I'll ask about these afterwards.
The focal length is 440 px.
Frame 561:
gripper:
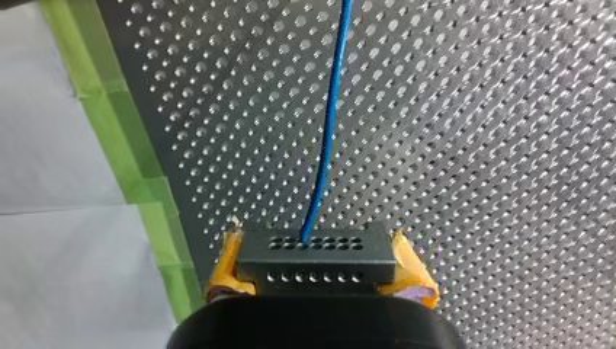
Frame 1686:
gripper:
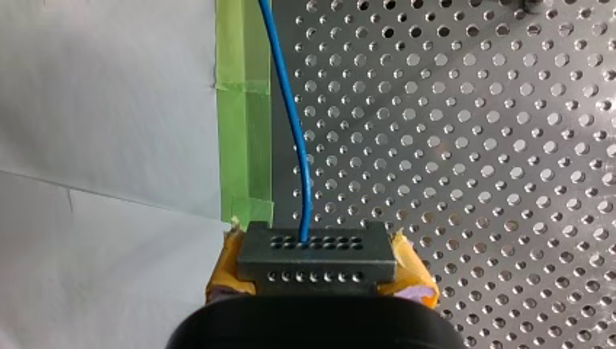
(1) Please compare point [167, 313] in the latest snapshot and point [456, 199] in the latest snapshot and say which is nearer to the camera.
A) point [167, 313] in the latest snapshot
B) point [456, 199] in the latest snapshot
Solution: B
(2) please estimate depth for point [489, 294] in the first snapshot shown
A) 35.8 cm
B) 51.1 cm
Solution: B
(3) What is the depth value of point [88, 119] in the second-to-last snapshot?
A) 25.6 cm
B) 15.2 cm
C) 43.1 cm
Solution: C
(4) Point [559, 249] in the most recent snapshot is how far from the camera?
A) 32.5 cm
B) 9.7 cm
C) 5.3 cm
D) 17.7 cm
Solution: A
